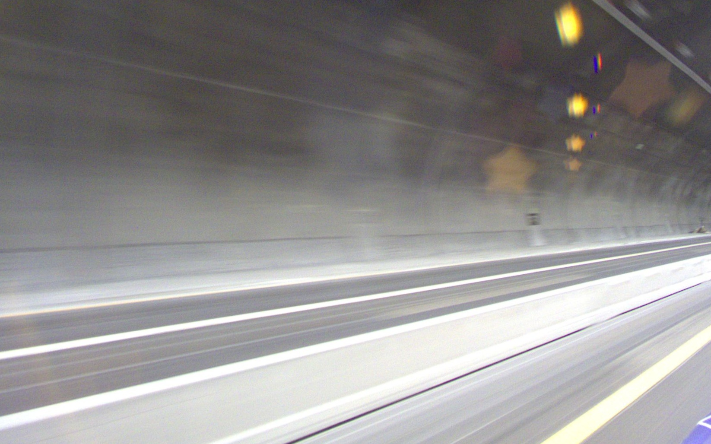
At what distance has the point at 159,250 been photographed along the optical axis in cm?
913

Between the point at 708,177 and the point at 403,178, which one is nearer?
the point at 403,178

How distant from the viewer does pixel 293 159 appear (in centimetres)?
1107

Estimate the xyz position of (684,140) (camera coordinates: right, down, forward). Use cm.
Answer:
(2015, -483, 2560)

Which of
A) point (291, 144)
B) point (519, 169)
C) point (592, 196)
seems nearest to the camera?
point (291, 144)

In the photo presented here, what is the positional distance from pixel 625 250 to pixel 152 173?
17.9 meters

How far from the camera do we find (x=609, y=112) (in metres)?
18.6

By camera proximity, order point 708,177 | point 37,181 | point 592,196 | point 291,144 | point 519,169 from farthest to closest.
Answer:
point 708,177 → point 592,196 → point 519,169 → point 291,144 → point 37,181

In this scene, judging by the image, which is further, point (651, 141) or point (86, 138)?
point (651, 141)

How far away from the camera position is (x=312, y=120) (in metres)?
11.0

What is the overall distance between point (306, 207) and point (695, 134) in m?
26.9

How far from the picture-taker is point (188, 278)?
9.10 meters

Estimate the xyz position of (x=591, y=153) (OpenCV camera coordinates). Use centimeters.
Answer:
(1158, -325, 2066)

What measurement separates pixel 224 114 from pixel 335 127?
3.04 m

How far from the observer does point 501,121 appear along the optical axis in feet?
49.6

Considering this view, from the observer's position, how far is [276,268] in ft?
35.1

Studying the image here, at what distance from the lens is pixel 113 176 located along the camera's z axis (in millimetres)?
8641

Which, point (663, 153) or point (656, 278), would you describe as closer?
point (656, 278)

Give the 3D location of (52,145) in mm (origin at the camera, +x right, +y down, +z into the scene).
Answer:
(-5518, -1342, 7937)

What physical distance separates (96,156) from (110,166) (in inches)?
11.6

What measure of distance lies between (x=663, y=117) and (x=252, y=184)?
2200 centimetres

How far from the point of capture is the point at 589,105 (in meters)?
17.3

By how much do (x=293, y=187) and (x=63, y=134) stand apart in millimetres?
4964
